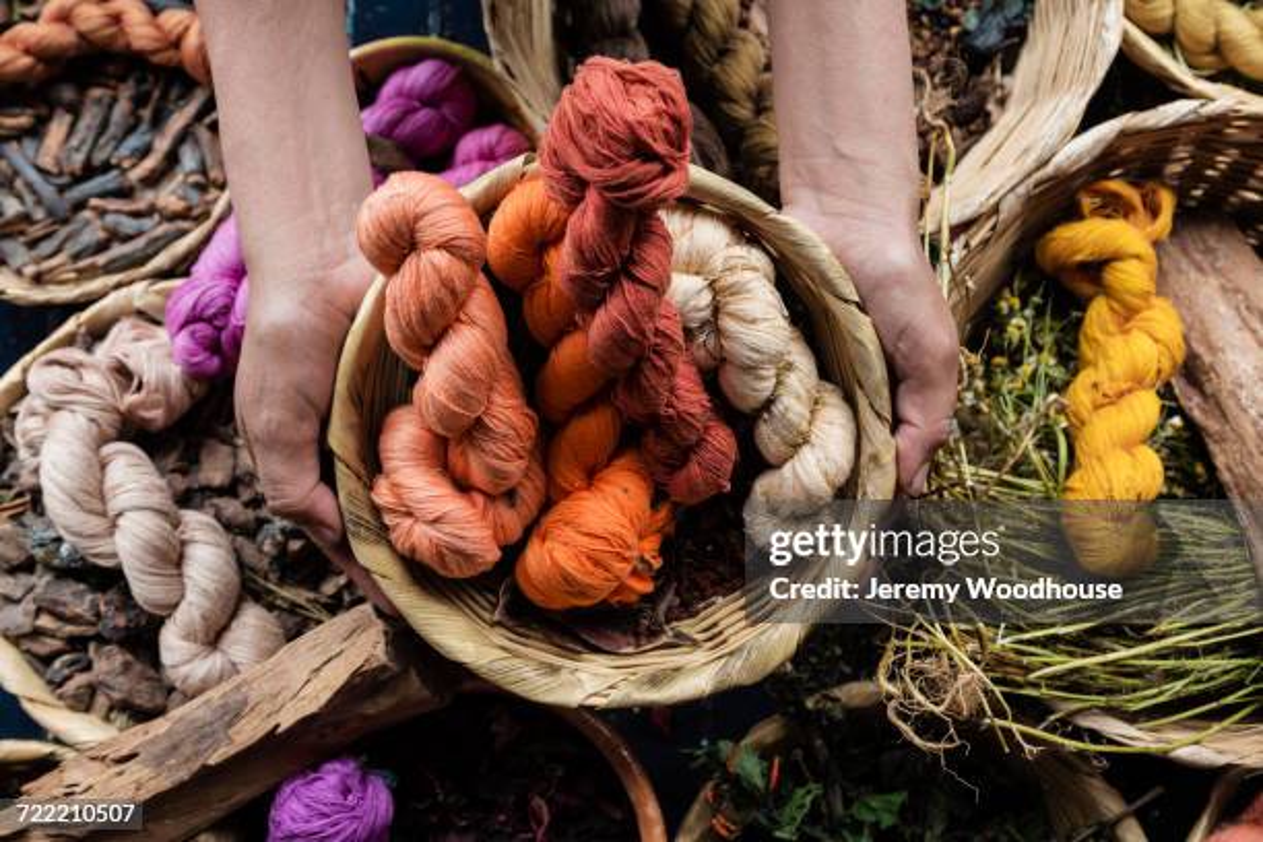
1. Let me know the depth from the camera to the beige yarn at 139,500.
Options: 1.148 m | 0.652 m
1.148 m
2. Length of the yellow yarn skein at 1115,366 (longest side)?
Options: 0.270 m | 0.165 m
0.270 m
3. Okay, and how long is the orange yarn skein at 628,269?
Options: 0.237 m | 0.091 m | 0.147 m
0.237 m
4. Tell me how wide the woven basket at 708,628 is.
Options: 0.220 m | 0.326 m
0.326 m
